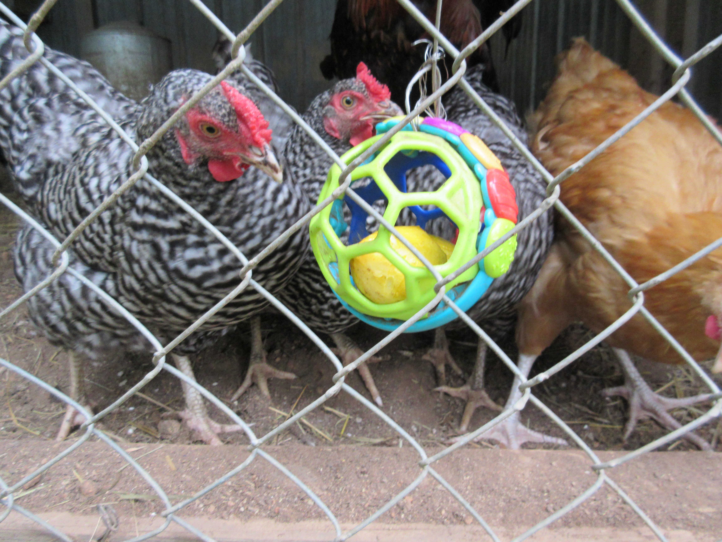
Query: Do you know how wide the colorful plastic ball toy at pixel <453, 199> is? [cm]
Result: Roughly 13.7 cm.
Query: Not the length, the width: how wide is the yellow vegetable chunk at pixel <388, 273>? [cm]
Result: Roughly 5.4 cm.
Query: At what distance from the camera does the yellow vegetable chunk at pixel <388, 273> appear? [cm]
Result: Roughly 47.6 cm.
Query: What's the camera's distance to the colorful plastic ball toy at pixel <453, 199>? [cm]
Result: Roughly 44.2 cm.
